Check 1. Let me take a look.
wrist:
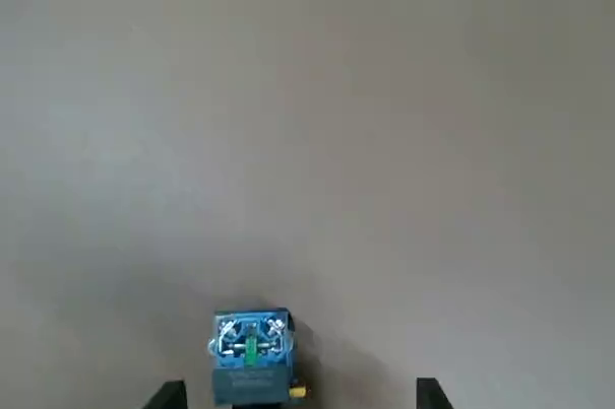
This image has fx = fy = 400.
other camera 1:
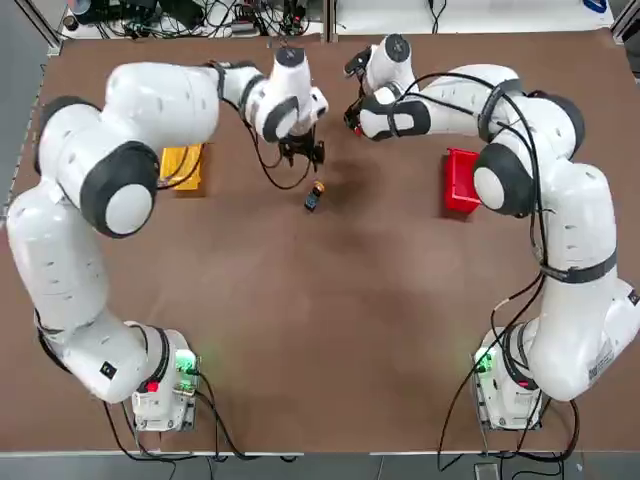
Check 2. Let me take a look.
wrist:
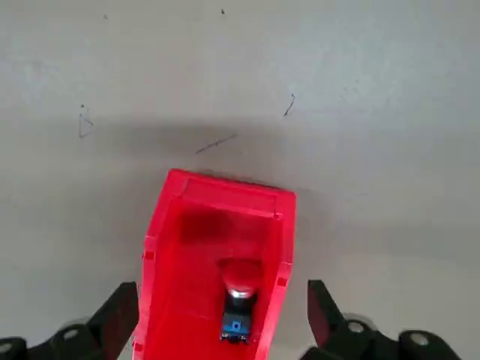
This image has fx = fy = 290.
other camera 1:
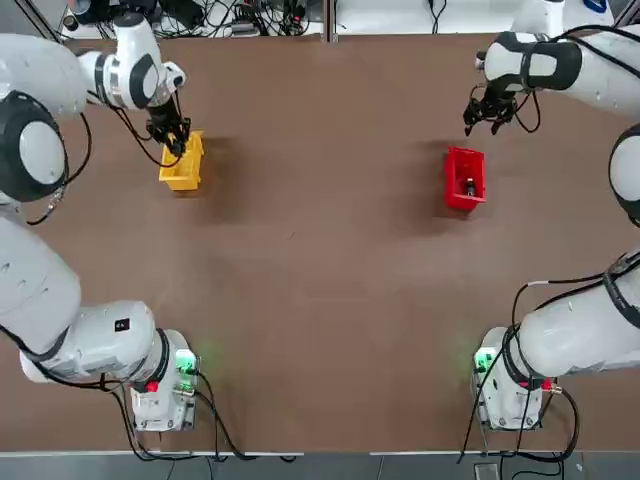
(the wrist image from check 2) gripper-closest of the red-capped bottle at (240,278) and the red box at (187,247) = The red-capped bottle
